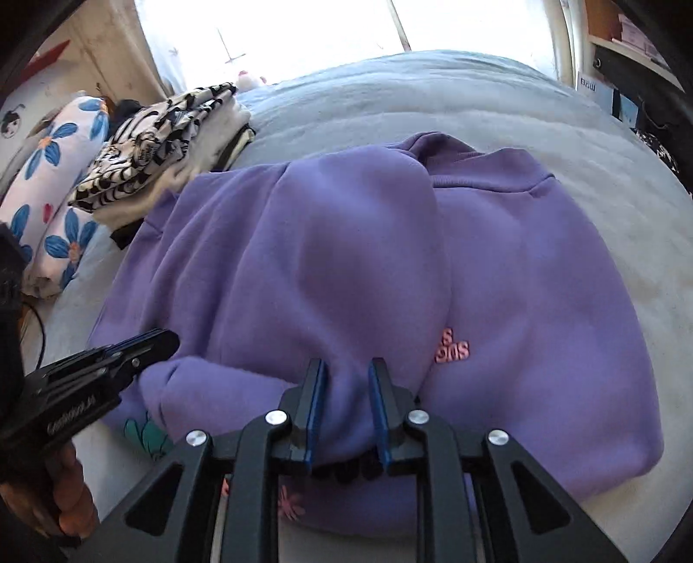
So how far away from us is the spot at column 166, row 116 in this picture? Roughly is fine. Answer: 24 centimeters.
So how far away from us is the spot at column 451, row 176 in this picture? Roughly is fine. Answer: 19 centimeters.
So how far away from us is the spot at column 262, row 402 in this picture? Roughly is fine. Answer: 10 centimeters.
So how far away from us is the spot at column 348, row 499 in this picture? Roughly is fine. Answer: 10 centimeters.
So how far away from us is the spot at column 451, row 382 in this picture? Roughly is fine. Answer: 12 centimeters.
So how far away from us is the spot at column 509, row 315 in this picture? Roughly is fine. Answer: 13 centimeters.
